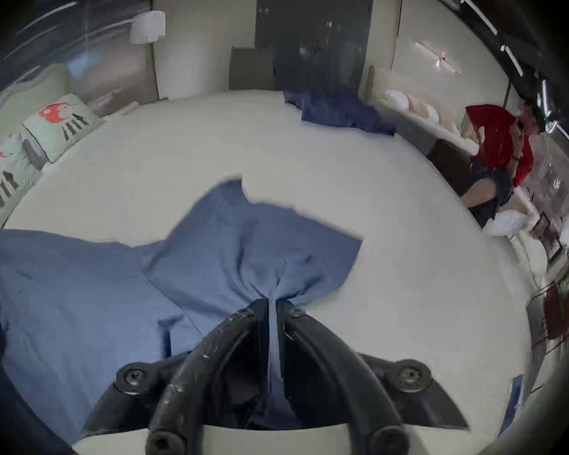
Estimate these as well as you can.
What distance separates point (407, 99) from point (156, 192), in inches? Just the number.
105.2
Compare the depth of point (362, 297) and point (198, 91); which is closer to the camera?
point (362, 297)
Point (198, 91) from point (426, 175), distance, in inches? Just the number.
101.6
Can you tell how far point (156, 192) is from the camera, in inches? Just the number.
8.3
